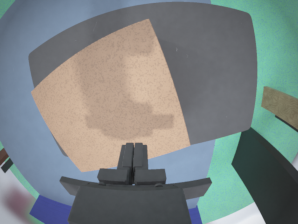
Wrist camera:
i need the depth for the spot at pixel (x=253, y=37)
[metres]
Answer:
0.18
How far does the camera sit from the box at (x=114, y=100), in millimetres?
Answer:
143
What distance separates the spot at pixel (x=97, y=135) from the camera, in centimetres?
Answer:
16
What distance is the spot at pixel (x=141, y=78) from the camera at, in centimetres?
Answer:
13
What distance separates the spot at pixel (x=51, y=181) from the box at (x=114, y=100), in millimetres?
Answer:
595
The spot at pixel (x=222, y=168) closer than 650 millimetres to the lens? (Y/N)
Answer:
N
